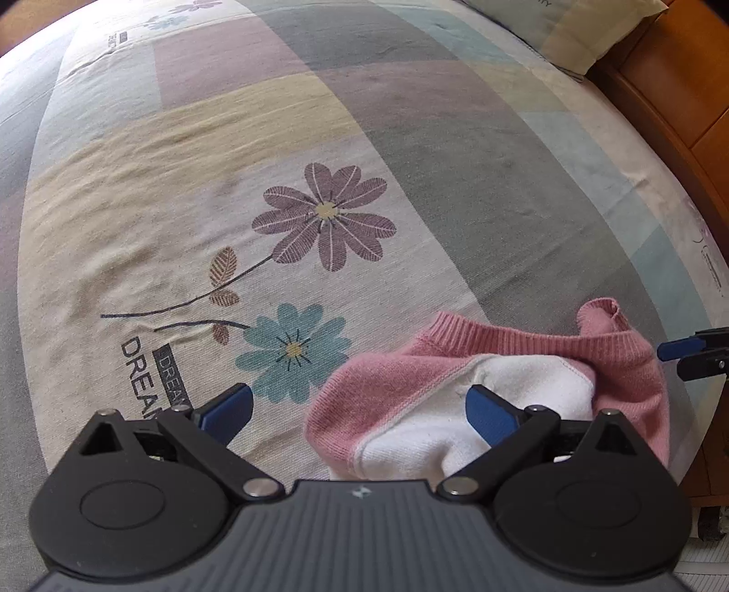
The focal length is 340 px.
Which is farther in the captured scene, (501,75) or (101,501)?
(501,75)

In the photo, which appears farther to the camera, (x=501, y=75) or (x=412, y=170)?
(x=501, y=75)

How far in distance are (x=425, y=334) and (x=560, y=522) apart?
0.177m

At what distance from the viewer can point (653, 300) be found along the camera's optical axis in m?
0.292

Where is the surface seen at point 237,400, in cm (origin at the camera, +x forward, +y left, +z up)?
(12.4, 4.9, -3.6)

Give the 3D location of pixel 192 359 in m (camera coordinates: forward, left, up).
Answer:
(0.188, 0.104, -0.031)

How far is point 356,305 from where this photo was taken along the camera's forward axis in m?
0.220

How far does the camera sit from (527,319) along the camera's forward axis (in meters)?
0.243

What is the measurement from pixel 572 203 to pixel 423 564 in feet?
1.257

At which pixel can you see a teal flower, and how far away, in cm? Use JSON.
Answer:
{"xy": [294, 350], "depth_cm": 20.3}

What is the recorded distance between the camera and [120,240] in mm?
203

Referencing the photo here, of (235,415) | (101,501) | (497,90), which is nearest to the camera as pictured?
(101,501)

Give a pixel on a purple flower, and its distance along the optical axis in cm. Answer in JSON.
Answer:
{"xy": [326, 216], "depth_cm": 23.9}

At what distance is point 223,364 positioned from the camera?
19.1 centimetres

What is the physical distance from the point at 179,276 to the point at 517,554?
229 millimetres

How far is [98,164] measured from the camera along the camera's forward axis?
0.726 feet

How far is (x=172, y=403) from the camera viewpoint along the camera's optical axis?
0.177m

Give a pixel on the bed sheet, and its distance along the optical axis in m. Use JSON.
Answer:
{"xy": [455, 159], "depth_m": 0.291}

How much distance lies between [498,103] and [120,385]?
488 mm

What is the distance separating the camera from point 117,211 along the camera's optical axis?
21.0cm
